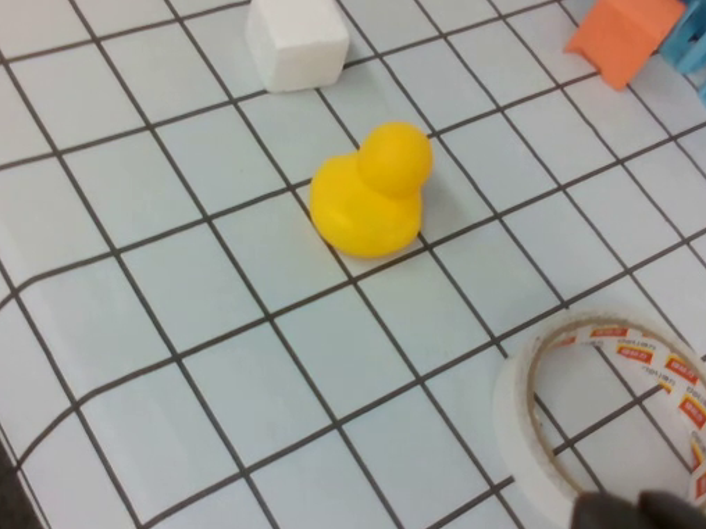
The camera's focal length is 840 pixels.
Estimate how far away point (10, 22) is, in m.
0.360
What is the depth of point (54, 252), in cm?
31.5
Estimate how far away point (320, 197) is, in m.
0.335
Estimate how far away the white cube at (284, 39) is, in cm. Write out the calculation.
Real size ≈ 4.6 cm
Endpoints: (248, 42), (349, 36)
Size in pixels = √((349 − 248)² + (42 − 36)²) = 101 px
Depth = focal length × real size ÷ size in pixels = 840 × 4.6 ÷ 101 = 38.3 cm
